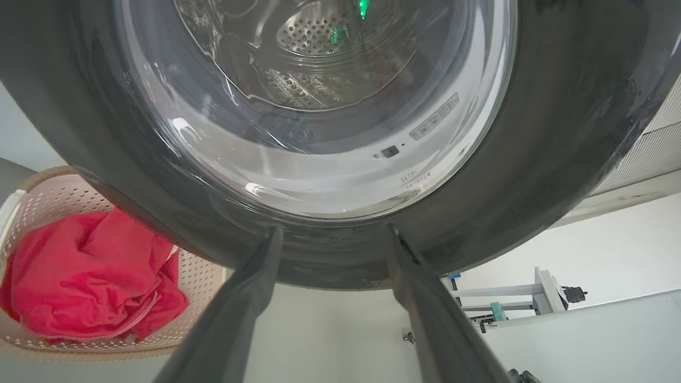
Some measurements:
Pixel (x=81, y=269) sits 27.3 cm from the camera.
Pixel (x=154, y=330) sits 37.1 cm from the camera.
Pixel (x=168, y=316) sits 39.6 cm from the camera.
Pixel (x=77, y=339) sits 27.0 cm from the camera.
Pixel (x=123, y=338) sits 32.5 cm from the camera.
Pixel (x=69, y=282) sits 26.4 cm from the camera.
